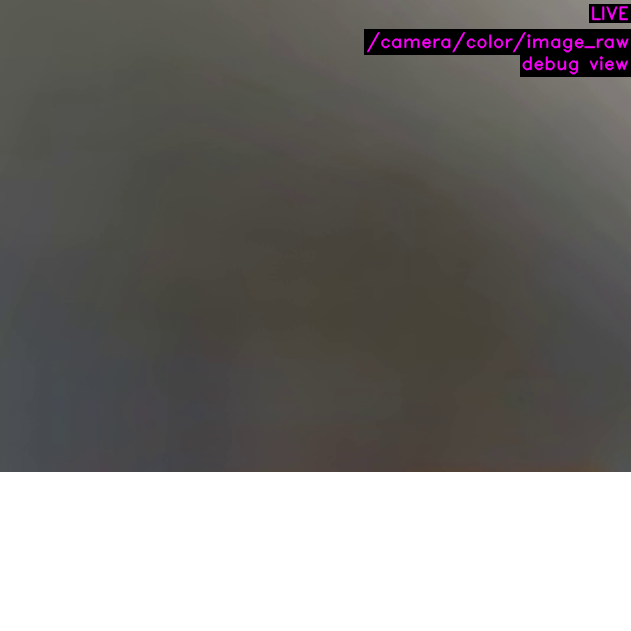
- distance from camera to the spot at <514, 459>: 17cm
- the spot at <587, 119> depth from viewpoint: 16cm
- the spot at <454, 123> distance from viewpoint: 16cm
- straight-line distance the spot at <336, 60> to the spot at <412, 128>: 1cm
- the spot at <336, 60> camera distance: 16cm
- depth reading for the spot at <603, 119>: 16cm
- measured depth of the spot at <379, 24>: 16cm
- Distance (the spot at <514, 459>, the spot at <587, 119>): 4cm
